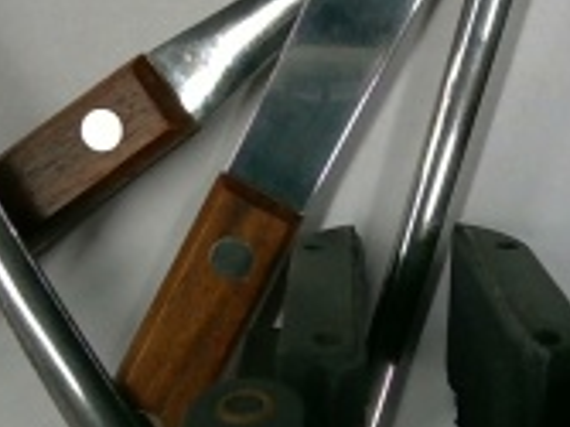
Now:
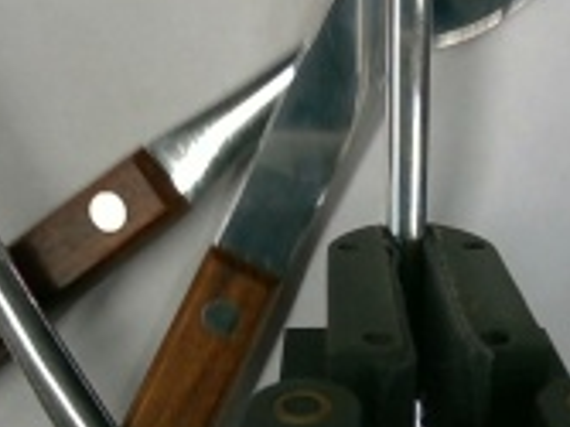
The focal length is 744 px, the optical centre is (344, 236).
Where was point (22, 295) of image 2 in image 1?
[1, 225]
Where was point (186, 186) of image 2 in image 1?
[194, 102]
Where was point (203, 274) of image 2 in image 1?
[210, 207]
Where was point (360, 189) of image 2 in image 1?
[401, 106]
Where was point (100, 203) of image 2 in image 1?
[93, 120]
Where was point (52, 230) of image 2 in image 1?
[37, 150]
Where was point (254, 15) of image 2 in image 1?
out of view
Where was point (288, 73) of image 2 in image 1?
out of view
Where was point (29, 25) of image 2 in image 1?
out of view
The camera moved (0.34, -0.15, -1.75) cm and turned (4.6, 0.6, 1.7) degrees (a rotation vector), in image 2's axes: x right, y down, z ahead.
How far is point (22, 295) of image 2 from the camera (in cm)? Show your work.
In image 1: (1, 225)
Lens distortion: small
With the camera's turn undone = (1, 225) rotated by (-4.6, -0.6, -1.7) degrees = (-9, 295)
Parallax in x = -9 - 22 = -31 px
Pixels from centre = -9 - 344 = -353 px
Depth = (focal length * move right - pixels from centre * move ahead) / parallax = (744 * 0.34 - (-353) * (-1.75)) / (-31) = (252.96 - 617.75) / (-31) = -364.79 / (-31) = 11.8 cm
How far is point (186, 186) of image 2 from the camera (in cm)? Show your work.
In image 1: (194, 102)
Lens distortion: small
With the camera's turn undone = (194, 102) rotated by (-4.6, -0.6, -1.7) degrees = (185, 167)
Parallax in y = 167 - 186 = -19 px
Pixels from centre = 167 - 236 = -69 px
Depth = (focal length * move down - pixels from centre * move ahead) / parallax = (744 * (-0.15) - (-69) * (-1.75)) / (-19) = (-111.6 - 120.75) / (-19) = -232.35 / (-19) = 12.2 cm
